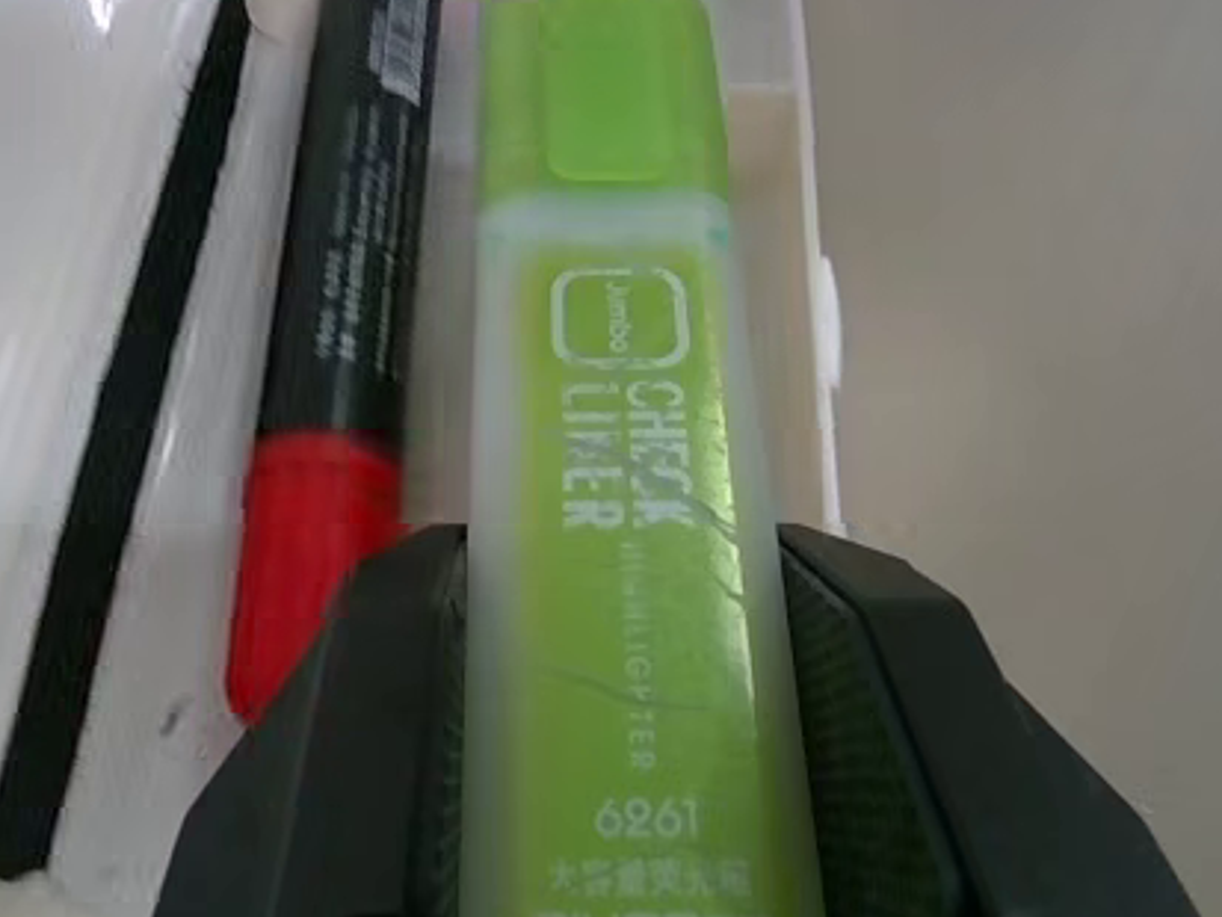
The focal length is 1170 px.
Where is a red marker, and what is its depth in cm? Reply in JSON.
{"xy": [323, 468], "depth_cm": 13.2}
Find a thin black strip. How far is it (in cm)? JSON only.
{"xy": [69, 637], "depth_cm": 12.5}
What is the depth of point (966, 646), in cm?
7.2
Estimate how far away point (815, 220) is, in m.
0.151
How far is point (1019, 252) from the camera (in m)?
0.153
